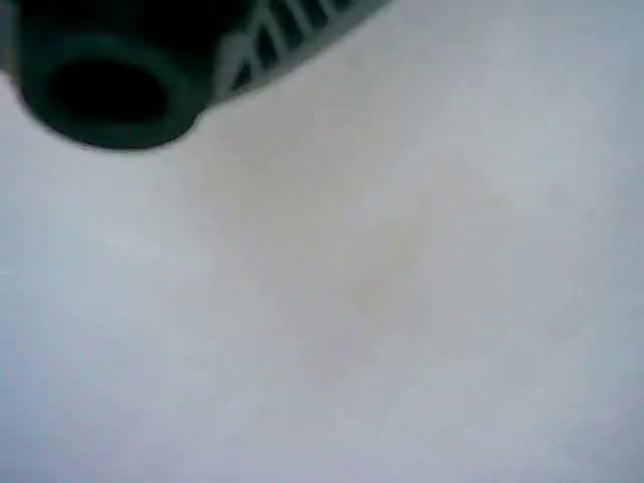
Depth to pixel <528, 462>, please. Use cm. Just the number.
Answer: 19.3
